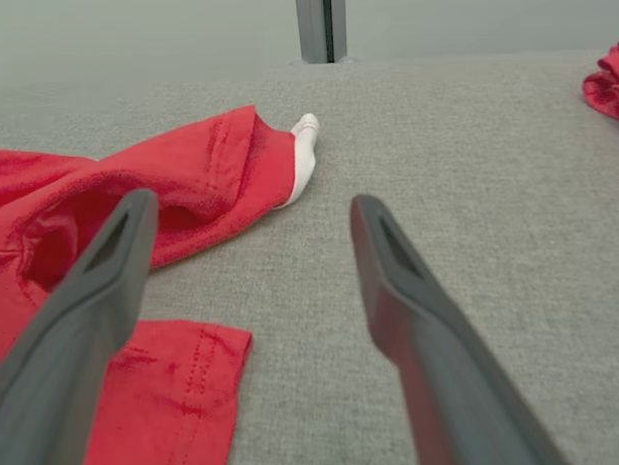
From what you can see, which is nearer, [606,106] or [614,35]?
[606,106]

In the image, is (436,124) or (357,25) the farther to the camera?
(357,25)

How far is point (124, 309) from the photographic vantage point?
0.274 feet

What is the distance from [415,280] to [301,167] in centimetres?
16.1

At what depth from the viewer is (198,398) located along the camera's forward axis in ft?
0.557

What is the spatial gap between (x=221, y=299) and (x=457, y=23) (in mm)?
567

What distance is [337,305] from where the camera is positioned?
0.199 m

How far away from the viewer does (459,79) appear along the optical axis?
350mm

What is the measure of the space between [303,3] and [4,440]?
0.671m

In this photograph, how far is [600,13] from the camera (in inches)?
23.70

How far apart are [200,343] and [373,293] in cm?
10.9

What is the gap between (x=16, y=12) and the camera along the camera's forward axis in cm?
68.9

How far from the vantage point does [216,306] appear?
0.203 meters

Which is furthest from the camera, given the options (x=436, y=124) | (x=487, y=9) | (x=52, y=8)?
(x=52, y=8)

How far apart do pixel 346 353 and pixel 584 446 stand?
75mm

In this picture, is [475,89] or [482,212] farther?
[475,89]

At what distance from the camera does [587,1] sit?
23.40 inches

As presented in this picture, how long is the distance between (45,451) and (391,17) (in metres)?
0.671

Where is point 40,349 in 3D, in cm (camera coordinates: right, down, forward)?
(-3.8, 1.6, 6.8)

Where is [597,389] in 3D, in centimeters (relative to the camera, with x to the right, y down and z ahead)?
(9.1, 4.9, 17.1)

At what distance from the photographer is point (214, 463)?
15.9 cm

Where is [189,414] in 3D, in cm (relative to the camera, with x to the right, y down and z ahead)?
(-4.0, 6.0, 16.8)

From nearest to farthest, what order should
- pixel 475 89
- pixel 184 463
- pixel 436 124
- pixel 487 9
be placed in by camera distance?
pixel 184 463 → pixel 436 124 → pixel 475 89 → pixel 487 9
